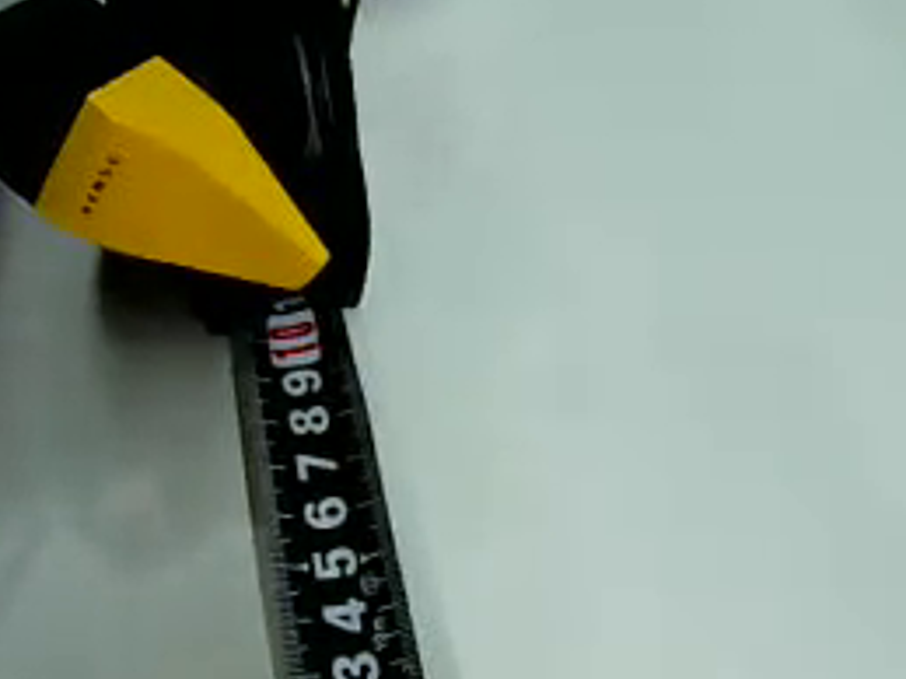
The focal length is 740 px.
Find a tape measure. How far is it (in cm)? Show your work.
Pixel: (348, 652)
Endpoints: (267, 589), (397, 561)
Size in the image = sqrt((397 - 267)^2 + (589 - 561)^2) = 133 px
Physical size: about 2.3 cm
Depth = focal length * physical size / size in the image = 740 * 2.3 / 133 = 12.8 cm
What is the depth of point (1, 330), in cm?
18.3
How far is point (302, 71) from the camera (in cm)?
13.9
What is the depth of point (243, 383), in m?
0.161
